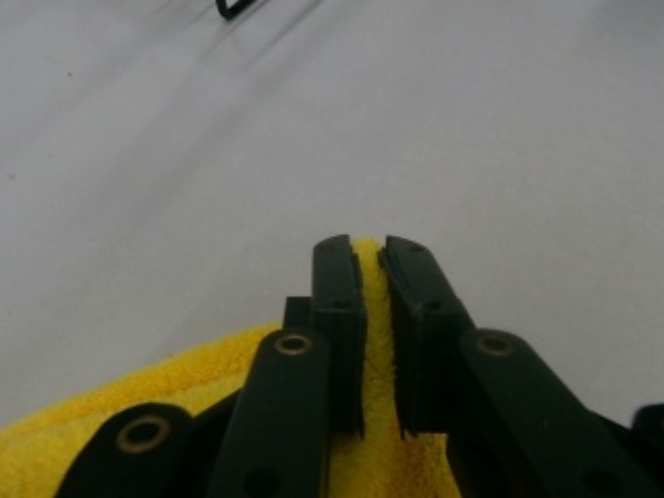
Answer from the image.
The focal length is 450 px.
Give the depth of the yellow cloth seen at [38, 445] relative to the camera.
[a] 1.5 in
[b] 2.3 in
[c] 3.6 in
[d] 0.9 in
c
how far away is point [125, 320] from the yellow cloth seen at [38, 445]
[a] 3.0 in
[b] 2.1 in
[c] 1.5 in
b
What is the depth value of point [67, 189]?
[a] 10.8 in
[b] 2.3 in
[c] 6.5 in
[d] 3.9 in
c
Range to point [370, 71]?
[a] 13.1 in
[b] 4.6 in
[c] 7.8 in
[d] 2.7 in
c
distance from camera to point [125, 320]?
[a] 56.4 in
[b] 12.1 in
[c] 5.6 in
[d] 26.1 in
c
